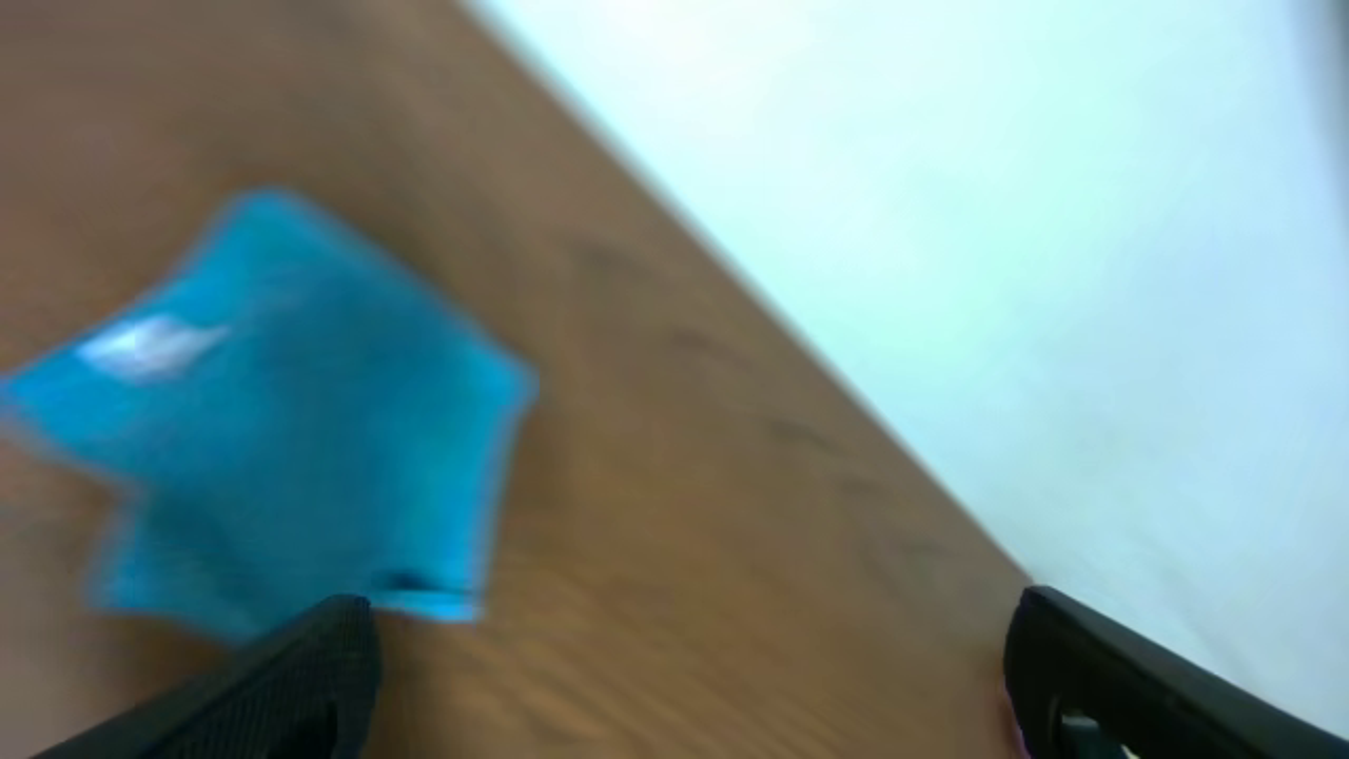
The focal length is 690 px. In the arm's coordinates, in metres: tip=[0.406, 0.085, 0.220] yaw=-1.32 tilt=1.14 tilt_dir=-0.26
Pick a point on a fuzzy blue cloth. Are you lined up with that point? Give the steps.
Fuzzy blue cloth: at (291, 401)
Going straight down, the gripper lands at: (190, 672)
Error right in the image ≈ 0.007 m
Error up in the image ≈ 0.108 m
Image right, in the arm's axes = (cos(yaw), sin(yaw)) = (cos(-1.32), sin(-1.32)) = (0.248, -0.969)
Image up, in the arm's axes = (-sin(yaw), cos(yaw)) = (0.969, 0.248)
Move = error right · image right + error up · image up = 0.007 · (0.248, -0.969) + 0.108 · (0.969, 0.248) = (0.106, 0.020) m
New position = tip + move = (0.406, 0.085) + (0.106, 0.020) = (0.512, 0.105) m
Length of the move = √(0.106² + 0.020²) = 0.108 m
Lined up (within 0.02 m)? 0.108 ≥ 0.02, so no
